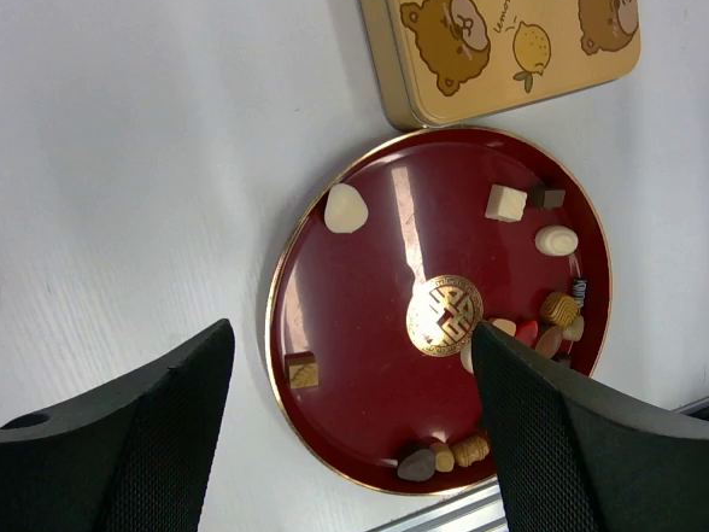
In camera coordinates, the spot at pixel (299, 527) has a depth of 15.5 in.
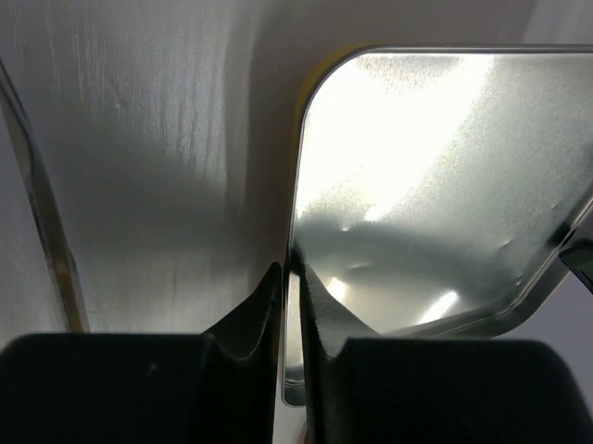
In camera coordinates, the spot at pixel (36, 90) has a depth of 2.9 in.
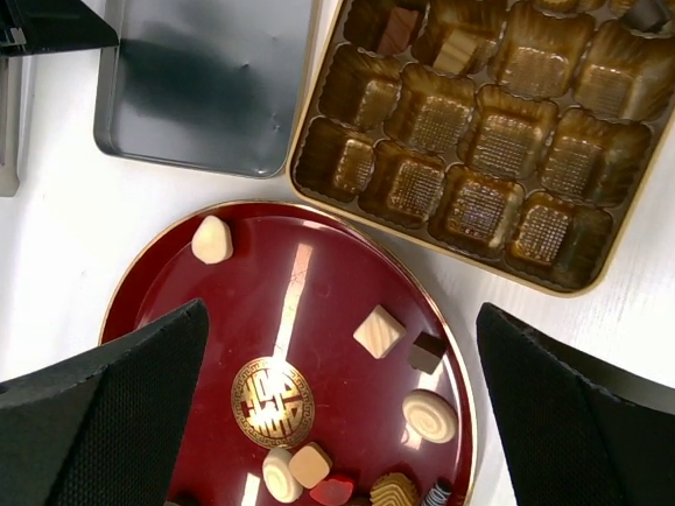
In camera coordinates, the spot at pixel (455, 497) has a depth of 11.2 in.
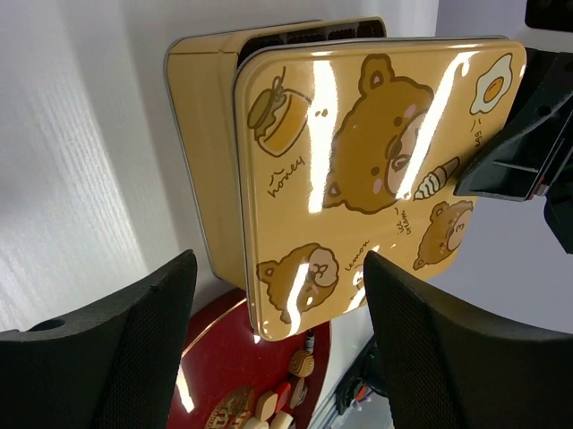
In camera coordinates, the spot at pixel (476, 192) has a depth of 9.2 in.
